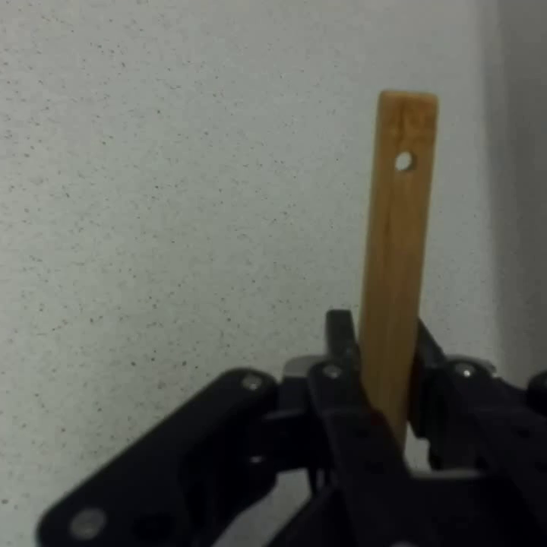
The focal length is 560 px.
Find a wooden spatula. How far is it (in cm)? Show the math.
Position in the image: (398, 235)
Endpoints: (364, 265), (422, 270)
Size in pixels = √((422 − 364)² + (270 − 265)²) = 58 px
True size ≈ 1.4 cm
Distance = focal length × true size / size in pixels = 560 × 1.4 / 58 = 13.5 cm
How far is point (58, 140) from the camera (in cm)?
29.5
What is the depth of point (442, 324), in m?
0.419
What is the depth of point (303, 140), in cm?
41.0
